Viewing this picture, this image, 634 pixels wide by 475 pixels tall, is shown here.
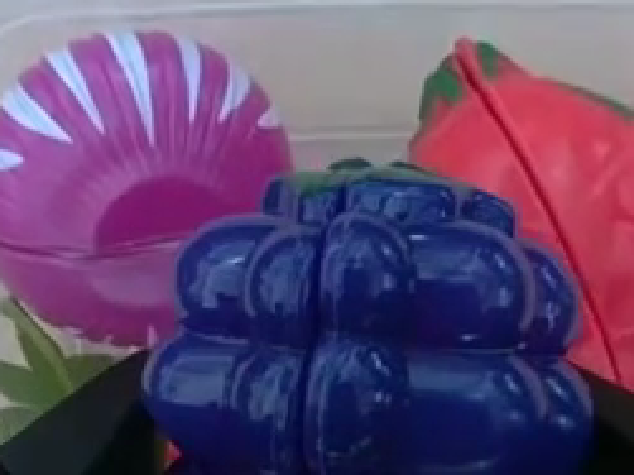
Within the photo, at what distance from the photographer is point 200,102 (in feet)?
0.42

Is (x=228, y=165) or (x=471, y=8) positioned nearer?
(x=228, y=165)

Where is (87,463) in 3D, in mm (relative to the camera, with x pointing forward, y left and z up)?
(72, 21, -20)

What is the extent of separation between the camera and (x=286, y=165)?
13.7 cm

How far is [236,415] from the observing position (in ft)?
0.25

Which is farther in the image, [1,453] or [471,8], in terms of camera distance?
[471,8]

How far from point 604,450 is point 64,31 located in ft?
0.33

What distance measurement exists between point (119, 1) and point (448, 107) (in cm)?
5.7

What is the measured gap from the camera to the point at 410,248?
80 mm

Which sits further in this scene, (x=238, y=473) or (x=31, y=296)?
(x=31, y=296)

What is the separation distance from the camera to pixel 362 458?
0.244 ft

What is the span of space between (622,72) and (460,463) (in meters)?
0.13

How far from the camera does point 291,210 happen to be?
88 mm

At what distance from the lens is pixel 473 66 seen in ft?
0.46

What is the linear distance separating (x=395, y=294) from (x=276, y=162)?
0.202 feet

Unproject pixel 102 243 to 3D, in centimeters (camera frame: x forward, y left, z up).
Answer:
(12.5, 3.3, -0.1)

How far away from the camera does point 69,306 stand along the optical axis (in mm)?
131

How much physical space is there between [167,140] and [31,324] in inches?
1.66

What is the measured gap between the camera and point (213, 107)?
12.9 centimetres

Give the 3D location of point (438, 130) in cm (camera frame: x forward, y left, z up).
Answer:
(13.8, -2.0, 1.8)

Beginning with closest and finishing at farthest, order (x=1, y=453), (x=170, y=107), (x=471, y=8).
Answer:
(x=1, y=453)
(x=170, y=107)
(x=471, y=8)

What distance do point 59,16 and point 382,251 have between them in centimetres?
7.9

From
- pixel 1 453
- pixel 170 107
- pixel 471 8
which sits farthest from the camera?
pixel 471 8
